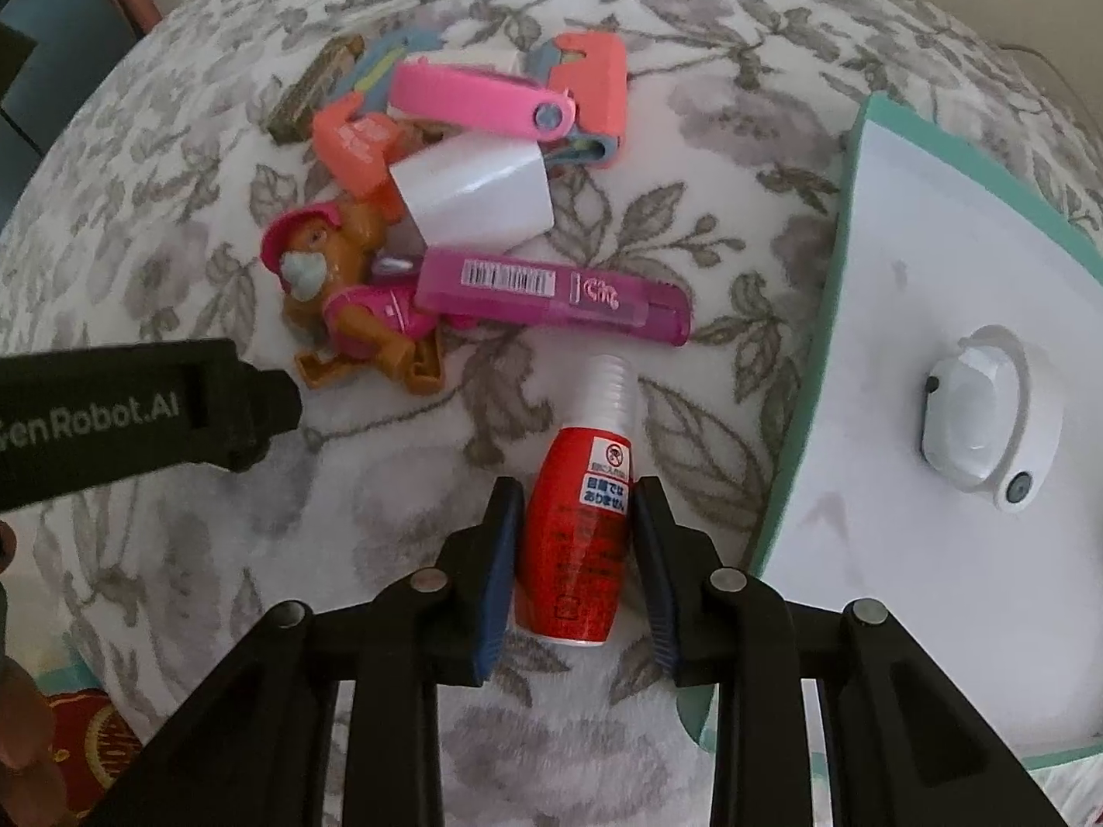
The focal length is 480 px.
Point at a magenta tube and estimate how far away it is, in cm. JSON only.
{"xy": [556, 299], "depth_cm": 13.1}
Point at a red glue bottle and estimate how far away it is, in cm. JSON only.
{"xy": [575, 544], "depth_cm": 10.3}
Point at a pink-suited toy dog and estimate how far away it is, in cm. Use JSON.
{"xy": [347, 300], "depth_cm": 12.8}
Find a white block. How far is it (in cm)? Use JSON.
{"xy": [478, 199], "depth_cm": 12.9}
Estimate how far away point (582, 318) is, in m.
0.133
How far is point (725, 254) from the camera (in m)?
0.156
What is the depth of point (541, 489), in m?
0.112
